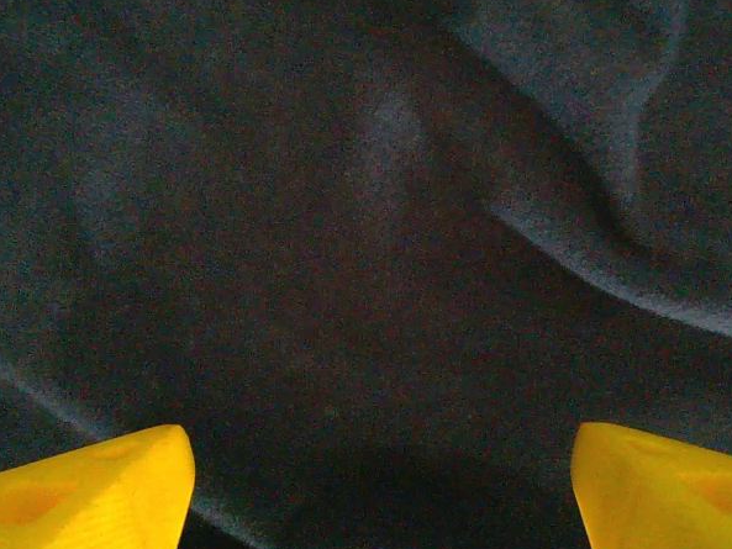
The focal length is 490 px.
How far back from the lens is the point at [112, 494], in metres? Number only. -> 0.069
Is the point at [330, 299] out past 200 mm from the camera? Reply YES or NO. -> NO
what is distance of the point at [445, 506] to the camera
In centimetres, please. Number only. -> 11.5
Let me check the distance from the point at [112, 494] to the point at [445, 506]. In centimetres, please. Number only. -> 7.5
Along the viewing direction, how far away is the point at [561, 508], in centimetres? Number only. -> 11.5
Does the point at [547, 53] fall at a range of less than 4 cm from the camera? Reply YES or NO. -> NO
